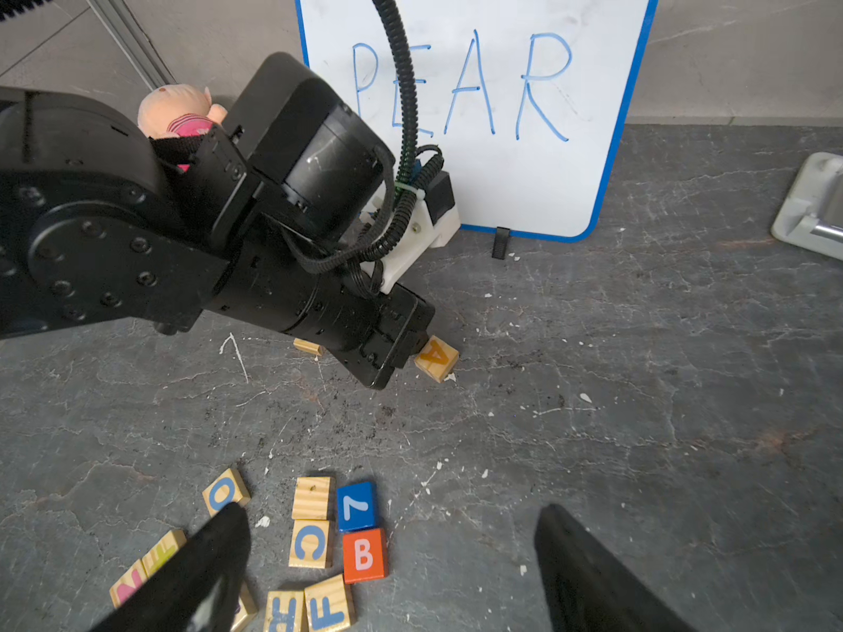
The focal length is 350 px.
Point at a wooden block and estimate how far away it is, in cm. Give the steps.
Pixel: (329, 595)
Opposite edges: (307, 607), (352, 600)
Size in pixels = √((352 - 307)² + (607 - 600)²) = 46 px
True size ≈ 3.2 cm
Depth = focal length × true size / size in pixels = 350 × 3.2 / 46 = 24.3 cm
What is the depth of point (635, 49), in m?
0.260
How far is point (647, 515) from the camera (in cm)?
24.8
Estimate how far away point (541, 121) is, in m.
0.306
